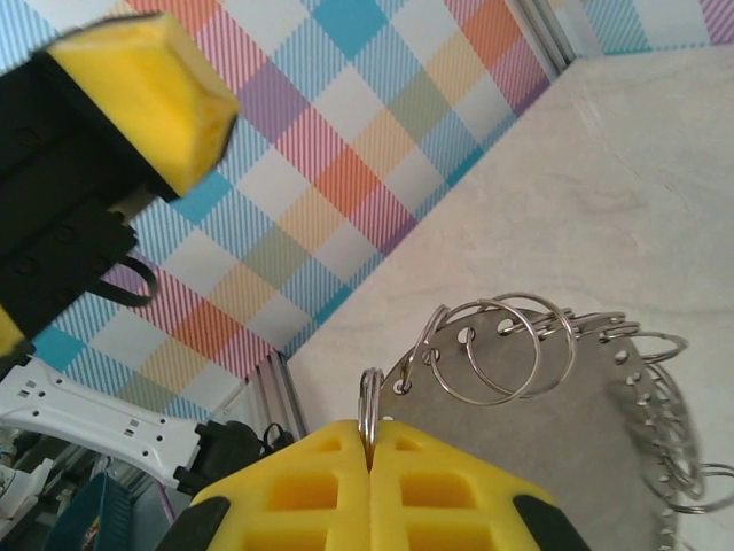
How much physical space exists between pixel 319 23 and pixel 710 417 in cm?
66.0

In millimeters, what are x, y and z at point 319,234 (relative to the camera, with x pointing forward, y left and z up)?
(775, 72, 73)

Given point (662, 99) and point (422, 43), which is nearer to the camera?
point (662, 99)

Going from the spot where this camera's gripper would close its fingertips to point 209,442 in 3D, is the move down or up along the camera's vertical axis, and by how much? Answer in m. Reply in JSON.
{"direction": "down", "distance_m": 0.141}

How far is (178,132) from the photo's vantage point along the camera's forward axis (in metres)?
0.134

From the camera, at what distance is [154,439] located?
1.489 ft

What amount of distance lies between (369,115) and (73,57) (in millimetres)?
635

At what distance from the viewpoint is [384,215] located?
2.636 ft

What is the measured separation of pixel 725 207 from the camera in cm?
40.6

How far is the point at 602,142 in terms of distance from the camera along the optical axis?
0.570 meters

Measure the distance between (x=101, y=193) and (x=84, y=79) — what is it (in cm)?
4.1

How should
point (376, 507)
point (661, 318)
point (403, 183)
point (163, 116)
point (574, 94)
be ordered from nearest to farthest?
point (376, 507) → point (163, 116) → point (661, 318) → point (574, 94) → point (403, 183)

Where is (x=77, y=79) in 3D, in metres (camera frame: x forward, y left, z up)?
(0.142, 0.091, 0.063)

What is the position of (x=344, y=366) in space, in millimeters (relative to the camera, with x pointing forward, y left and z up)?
(650, 24, -129)

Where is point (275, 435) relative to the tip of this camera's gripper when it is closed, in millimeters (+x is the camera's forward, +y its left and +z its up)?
(530, 120, -184)

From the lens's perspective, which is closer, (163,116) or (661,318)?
(163,116)

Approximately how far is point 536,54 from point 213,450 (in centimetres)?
80.0

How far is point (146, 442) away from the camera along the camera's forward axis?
449 mm

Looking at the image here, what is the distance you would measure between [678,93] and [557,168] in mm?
153

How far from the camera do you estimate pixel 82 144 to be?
0.525 ft

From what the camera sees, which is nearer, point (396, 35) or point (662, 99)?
point (662, 99)

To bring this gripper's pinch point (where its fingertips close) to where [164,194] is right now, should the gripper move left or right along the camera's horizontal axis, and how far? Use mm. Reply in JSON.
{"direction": "left", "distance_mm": 78}

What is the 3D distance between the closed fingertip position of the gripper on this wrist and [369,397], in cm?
1.1

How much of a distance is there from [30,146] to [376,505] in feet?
0.529

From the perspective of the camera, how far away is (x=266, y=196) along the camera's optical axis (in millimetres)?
723

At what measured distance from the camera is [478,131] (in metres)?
0.805

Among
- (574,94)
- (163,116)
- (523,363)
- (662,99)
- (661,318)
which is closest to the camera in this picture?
(163,116)
